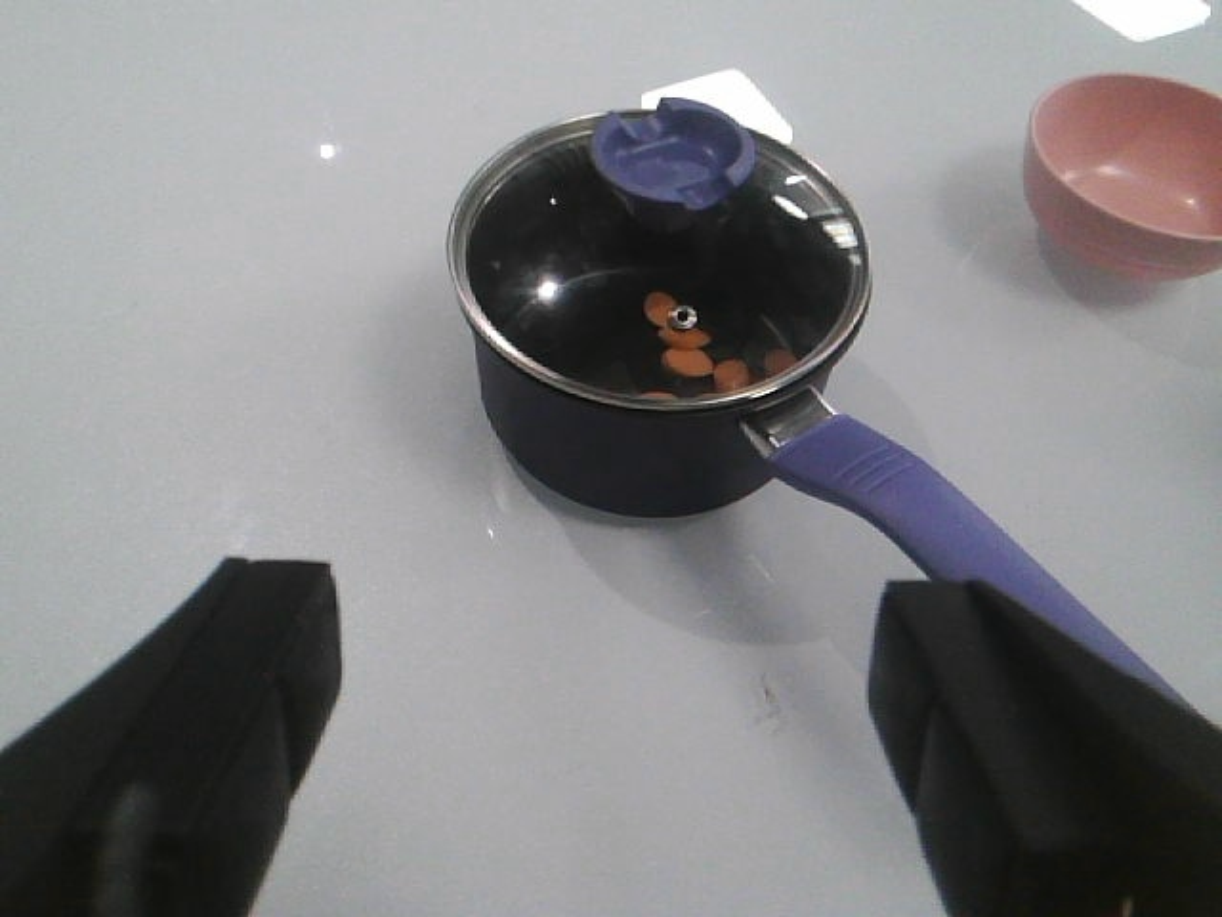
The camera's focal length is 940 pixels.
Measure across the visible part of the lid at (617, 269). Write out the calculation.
True span ≈ 17.0 cm
Edge pixels: (463, 304), (856, 217)
Span in the image = √((856 - 463)² + (304 - 217)²) = 403 px
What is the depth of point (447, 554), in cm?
40.1
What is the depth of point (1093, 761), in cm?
8.0
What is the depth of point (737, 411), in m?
0.34
